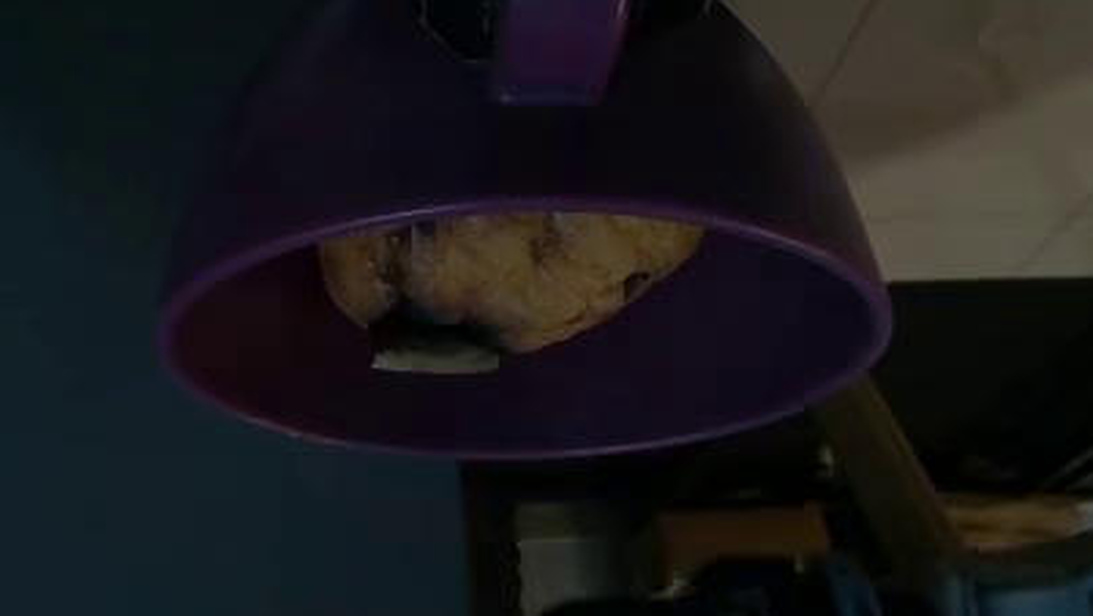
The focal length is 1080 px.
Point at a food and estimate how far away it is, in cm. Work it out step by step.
Location: (451, 293)
Edges: (346, 314), (687, 257)
Size in the image = sqrt((687 - 346)**2 + (314 - 257)**2) = 346 px
Actual size ~ 5.3 cm
Distance = focal length * actual size / size in the image = 1080 * 5.3 / 346 = 16.5 cm
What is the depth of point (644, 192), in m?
0.09
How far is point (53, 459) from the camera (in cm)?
33.8
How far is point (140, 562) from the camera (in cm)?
32.2
